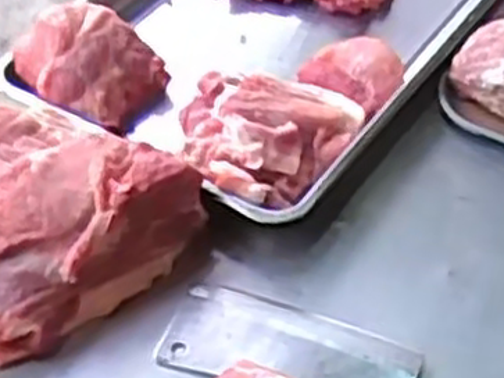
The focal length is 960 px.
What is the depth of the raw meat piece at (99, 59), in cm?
98.2
